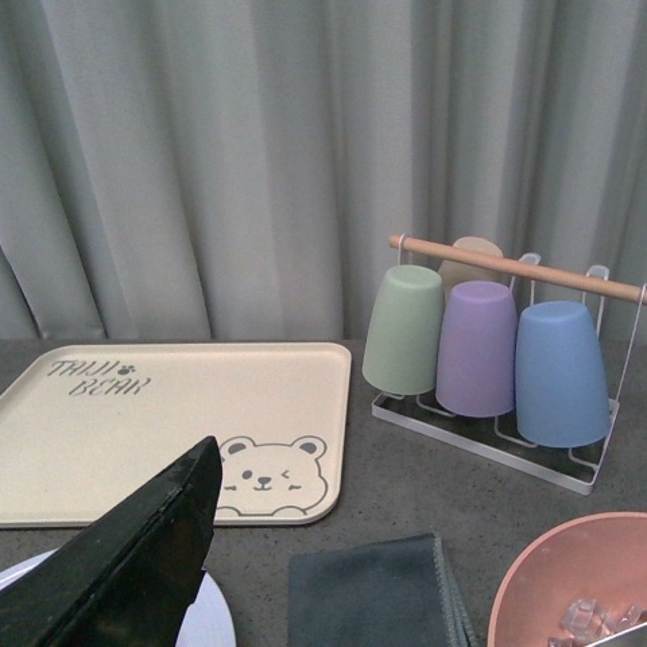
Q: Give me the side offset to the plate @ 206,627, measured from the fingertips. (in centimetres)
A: The off-center distance of the plate @ 206,627 from the gripper centerline is 12.6 centimetres left.
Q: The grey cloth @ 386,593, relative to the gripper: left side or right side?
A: The side of the gripper that the grey cloth @ 386,593 is on is the left.
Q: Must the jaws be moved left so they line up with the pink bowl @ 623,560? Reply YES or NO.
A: NO
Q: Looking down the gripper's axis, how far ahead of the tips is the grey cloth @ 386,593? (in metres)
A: Along the gripper's pointing direction, the grey cloth @ 386,593 lies ahead of the fingertips by 0.159 metres.
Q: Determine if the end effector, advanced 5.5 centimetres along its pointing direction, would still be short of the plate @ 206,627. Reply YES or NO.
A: YES
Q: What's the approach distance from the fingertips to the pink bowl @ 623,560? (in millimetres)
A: In the gripper's forward direction, the gap from the tips to the pink bowl @ 623,560 measures 145 millimetres.
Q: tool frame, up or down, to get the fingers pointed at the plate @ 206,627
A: To aim directly at the plate @ 206,627, the end effector must shift, in its own frame, down.
